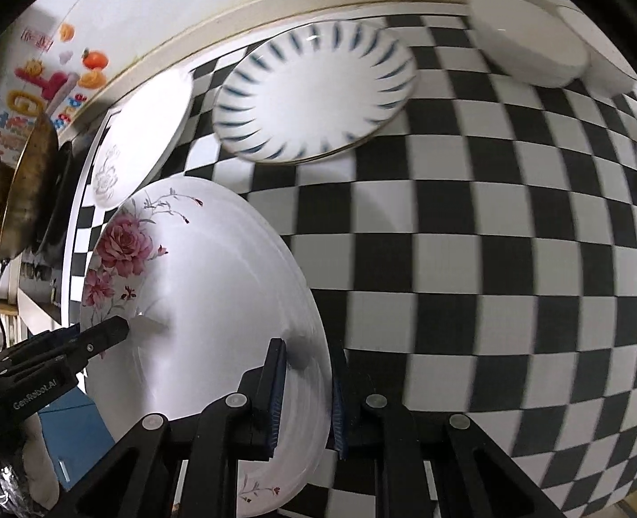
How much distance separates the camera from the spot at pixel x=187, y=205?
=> Looking through the camera, the spot at pixel x=187, y=205 is about 5.1 inches away.
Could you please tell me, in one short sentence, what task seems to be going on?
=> The gripper seems to be picking up or placing a dish.
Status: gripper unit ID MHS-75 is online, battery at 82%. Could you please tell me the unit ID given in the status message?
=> MHS-75
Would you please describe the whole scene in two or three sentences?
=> A black gripper reaches in from the bottom of the photo, next to a white plate decorated with pink flowers. Other white dishes, including one with blue marks around its rim, rest on a black-and-white checkered surface. Along the left side there are some metal items and colourful food-themed stickers.
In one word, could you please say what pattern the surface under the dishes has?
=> Checkered
